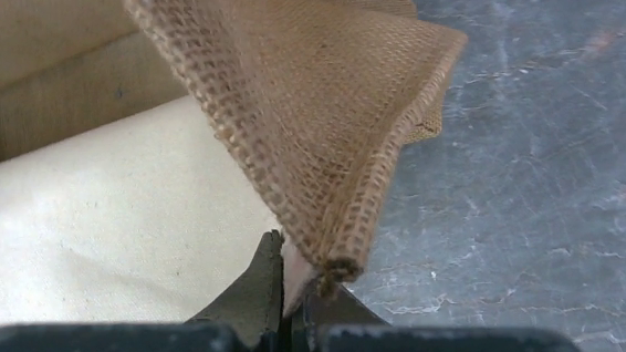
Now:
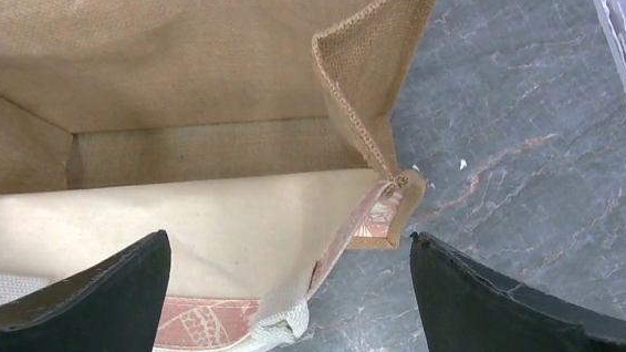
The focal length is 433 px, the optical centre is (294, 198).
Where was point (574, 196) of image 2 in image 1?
out of view
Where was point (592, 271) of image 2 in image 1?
out of view
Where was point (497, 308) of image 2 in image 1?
on the gripper
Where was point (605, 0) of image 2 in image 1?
out of view
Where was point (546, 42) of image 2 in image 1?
out of view
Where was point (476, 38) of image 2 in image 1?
out of view
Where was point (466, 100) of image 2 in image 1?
out of view
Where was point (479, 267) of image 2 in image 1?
on the gripper
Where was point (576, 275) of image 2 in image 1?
out of view
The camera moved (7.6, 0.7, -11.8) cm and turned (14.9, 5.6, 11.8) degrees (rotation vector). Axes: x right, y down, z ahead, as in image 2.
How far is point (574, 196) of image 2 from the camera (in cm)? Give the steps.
In image 1: out of view, so can't triangulate
Depth ≈ 41.9 cm
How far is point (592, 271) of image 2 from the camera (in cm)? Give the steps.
In image 1: out of view, so can't triangulate
Depth ≈ 40.3 cm
